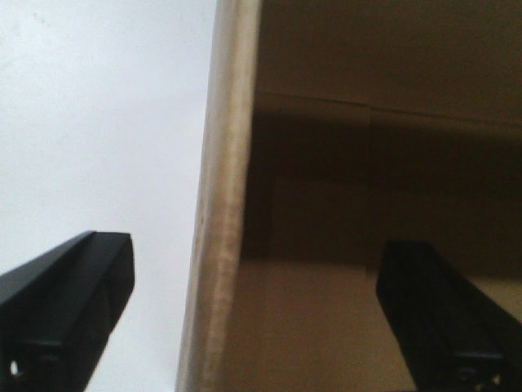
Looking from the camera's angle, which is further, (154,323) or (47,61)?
(47,61)

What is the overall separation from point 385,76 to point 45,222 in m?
0.29

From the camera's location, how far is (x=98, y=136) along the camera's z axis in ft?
1.12

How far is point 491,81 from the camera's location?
319 millimetres

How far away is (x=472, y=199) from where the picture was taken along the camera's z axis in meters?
0.38

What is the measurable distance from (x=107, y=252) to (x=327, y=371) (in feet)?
0.90

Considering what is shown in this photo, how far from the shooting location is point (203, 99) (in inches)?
14.53

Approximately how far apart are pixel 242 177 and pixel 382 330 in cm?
30.7

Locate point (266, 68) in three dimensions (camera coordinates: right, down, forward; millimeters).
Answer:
(12, -86, 320)

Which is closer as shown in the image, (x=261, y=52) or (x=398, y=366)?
(x=261, y=52)

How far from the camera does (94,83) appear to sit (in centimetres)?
35.1

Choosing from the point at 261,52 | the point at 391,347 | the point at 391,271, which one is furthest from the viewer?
the point at 391,347

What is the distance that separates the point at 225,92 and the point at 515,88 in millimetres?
324

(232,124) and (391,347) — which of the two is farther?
(391,347)

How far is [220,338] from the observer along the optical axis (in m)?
0.08

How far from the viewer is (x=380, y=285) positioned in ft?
0.41

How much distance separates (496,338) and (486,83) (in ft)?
0.98

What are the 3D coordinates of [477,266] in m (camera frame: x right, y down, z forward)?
(0.204, 0.080, 0.367)

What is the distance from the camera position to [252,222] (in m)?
0.34

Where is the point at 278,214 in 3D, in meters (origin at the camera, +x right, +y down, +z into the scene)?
(0.023, 0.032, 0.343)

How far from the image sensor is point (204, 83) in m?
0.37

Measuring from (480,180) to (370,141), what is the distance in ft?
0.37

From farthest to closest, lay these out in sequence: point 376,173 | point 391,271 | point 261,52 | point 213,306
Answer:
point 376,173 → point 261,52 → point 391,271 → point 213,306
